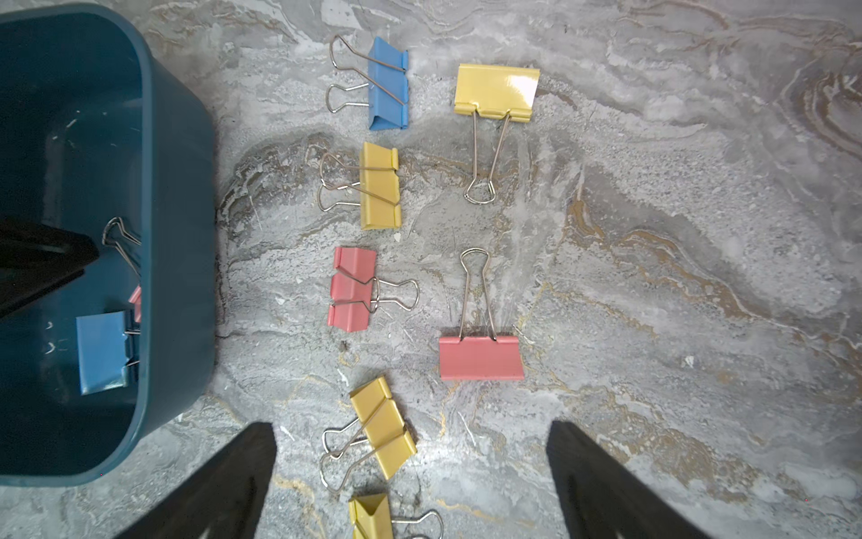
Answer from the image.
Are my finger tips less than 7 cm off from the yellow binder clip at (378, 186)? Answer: No
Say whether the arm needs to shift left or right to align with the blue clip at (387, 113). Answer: Left
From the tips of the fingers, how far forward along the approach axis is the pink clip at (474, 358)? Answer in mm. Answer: 84 mm
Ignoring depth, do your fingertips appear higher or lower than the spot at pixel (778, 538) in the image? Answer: Higher
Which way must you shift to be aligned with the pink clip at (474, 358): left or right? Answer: Right
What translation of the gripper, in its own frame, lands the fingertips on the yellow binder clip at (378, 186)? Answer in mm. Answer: 25 mm left / 43 mm up / 137 mm forward
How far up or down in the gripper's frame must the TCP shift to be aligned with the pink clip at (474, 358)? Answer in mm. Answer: 46 mm down
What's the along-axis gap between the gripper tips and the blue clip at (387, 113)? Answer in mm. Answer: 160 mm
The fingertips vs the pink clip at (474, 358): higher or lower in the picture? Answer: Lower
